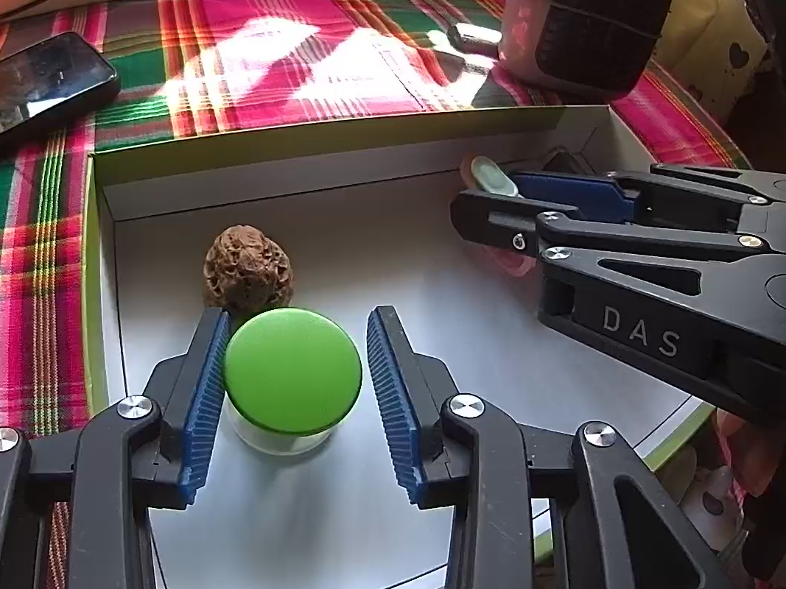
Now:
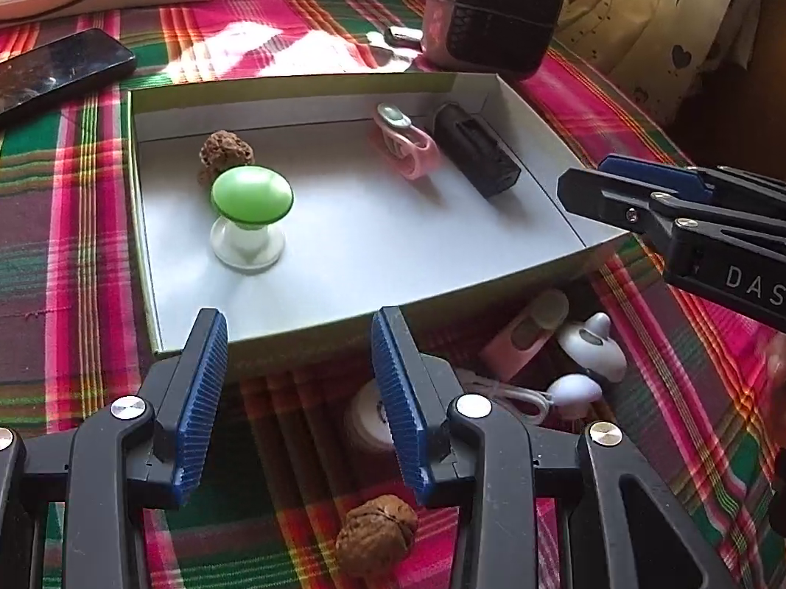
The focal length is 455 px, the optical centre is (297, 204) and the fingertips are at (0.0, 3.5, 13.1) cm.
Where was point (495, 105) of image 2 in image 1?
[602, 144]
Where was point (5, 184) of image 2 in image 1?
out of view
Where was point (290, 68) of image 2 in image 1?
[335, 86]
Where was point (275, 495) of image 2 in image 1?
out of view
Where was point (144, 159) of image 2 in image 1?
[123, 259]
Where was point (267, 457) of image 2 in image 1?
out of view
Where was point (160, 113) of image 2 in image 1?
[147, 182]
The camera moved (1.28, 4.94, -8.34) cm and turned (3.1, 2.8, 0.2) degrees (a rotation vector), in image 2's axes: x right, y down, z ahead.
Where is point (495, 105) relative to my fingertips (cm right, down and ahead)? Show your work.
Match in image 1: (602, 144)
Lens distortion: too large to triangulate
Depth ≈ 29.3 cm
Right of the camera ≈ 13.9 cm
Down from the camera ≈ -7.0 cm
Offset = (right, down, depth) − fingertips = (13.9, -7.0, 29.3) − (0.0, 3.5, 13.1) = (13.9, -10.5, 16.2) cm
Between the fingers? no
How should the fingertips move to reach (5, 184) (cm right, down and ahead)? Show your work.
Match in image 1: out of view, so can't triangulate
Depth ≈ 20.8 cm
Right of the camera ≈ -15.7 cm
Down from the camera ≈ -1.1 cm
Offset = (right, down, depth) − fingertips = (-15.7, -1.1, 20.8) − (0.0, 3.5, 13.1) = (-15.7, -4.6, 7.7) cm
Between the fingers? no
